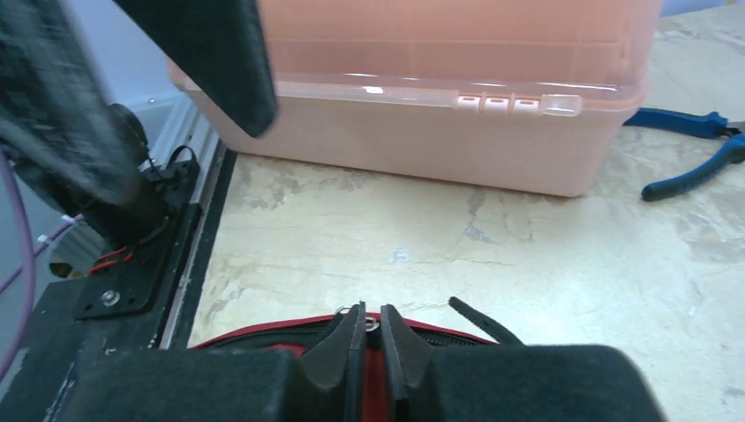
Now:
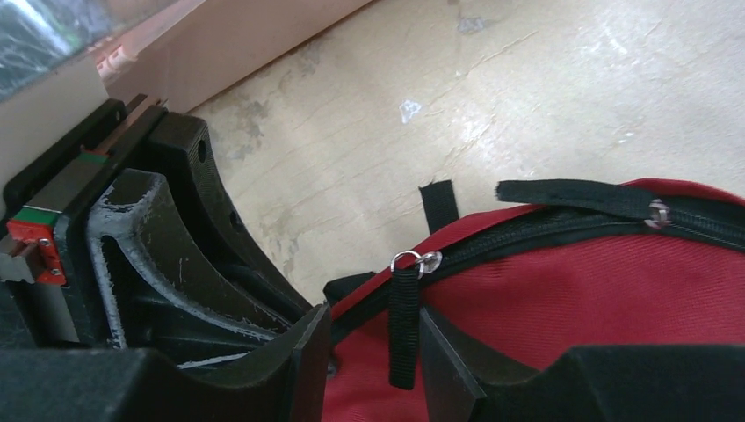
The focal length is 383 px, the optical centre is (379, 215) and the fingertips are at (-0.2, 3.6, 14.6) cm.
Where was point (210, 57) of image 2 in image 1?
[293, 131]
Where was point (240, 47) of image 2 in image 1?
[318, 140]
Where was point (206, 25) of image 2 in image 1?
[311, 112]
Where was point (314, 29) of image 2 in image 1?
[372, 167]
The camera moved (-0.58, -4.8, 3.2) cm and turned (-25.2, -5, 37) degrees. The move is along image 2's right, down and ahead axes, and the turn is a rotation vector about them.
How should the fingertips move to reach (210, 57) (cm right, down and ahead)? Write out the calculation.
Match in image 1: (293, 131)
Lens distortion: small
With the camera's turn undone = (293, 131) rotated by (25.2, 5, -37) degrees = (218, 16)
Shift in y = 16 − 57 = -41 px
Pixels from centre = 16 − 215 = -199 px
Depth = (focal length × move down − pixels from centre × move ahead) ÷ shift = (383 × (-4.8) − (-199) × 3.2) ÷ (-41) = (-1838.4 − (-636.8)) ÷ (-41) = -1201.6 ÷ (-41) = 29.3 cm
Right of the camera ≈ -13.1 cm
Down from the camera ≈ -12.2 cm
From the fingertips = (right, down, depth) − fingertips = (-13.1, -12.2, 29.3) − (-0.2, 3.6, 14.6) = (-12.9, -15.8, 14.7) cm
Between the fingers? no
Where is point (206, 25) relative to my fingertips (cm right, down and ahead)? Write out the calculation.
Match in image 1: (311, 112)
Lens distortion: small
With the camera's turn undone = (311, 112) rotated by (25.2, 5, -37) degrees = (216, -18)
Shift in y = -18 − 25 = -43 px
Pixels from centre = -18 − 215 = -233 px
Depth = (focal length × move down − pixels from centre × move ahead) ÷ shift = (383 × (-4.8) − (-233) × 3.2) ÷ (-43) = (-1838.4 − (-745.6)) ÷ (-43) = -1092.8 ÷ (-43) = 25.4 cm
Right of the camera ≈ -11.6 cm
Down from the camera ≈ -12.9 cm
From the fingertips = (right, down, depth) − fingertips = (-11.6, -12.9, 25.4) − (-0.2, 3.6, 14.6) = (-11.4, -16.5, 10.8) cm
Between the fingers? no
